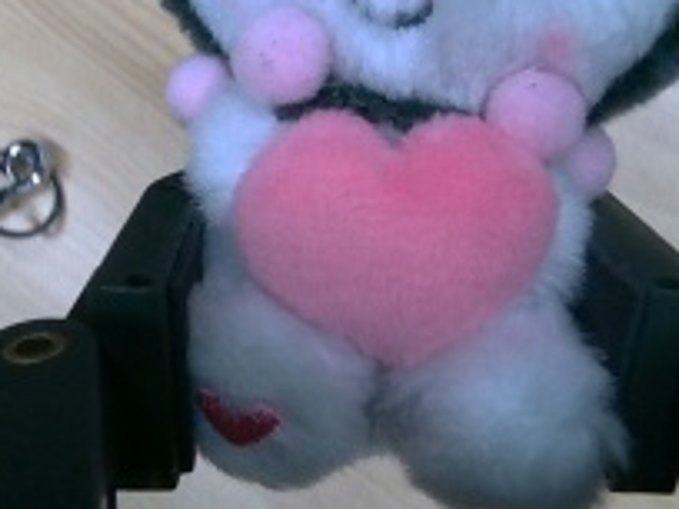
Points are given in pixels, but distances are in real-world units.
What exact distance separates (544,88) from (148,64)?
0.678 feet

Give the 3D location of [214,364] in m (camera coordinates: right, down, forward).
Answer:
(-0.014, 0.012, 0.083)

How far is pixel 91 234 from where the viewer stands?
25.9 centimetres

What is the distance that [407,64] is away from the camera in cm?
7.8

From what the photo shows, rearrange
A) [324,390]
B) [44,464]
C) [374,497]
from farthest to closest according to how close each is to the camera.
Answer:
[374,497], [324,390], [44,464]

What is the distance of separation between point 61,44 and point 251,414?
0.219m

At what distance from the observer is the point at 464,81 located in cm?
7.9

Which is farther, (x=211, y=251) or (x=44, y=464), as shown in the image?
(x=211, y=251)

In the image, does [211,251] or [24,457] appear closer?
[24,457]

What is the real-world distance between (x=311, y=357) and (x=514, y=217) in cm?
2.6

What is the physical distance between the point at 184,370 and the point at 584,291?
0.048 meters

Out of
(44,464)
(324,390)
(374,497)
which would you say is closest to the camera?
(44,464)

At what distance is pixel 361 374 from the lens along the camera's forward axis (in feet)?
0.264

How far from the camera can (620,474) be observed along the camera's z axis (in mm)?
83

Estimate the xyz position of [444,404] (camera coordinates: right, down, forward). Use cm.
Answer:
(1.1, 1.5, 7.7)

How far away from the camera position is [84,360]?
0.226 ft

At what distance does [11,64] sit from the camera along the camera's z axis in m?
0.259

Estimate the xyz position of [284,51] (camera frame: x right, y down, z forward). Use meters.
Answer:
(-0.006, -0.022, 0.076)

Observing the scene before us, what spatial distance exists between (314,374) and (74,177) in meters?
0.206

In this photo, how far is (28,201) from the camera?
0.853 ft

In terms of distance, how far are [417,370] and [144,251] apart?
0.033m

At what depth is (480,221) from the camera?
75 millimetres
